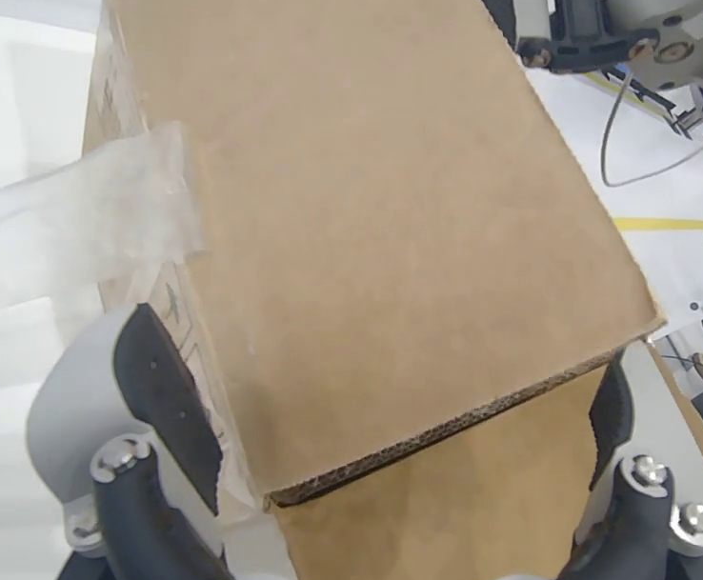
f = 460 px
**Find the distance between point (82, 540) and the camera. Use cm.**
7.8 centimetres.

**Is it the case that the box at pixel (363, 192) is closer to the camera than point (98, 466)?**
No.

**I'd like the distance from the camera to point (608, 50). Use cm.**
13.4 centimetres.

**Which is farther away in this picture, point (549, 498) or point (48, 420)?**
Point (549, 498).

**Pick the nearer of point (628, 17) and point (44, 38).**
Point (628, 17).

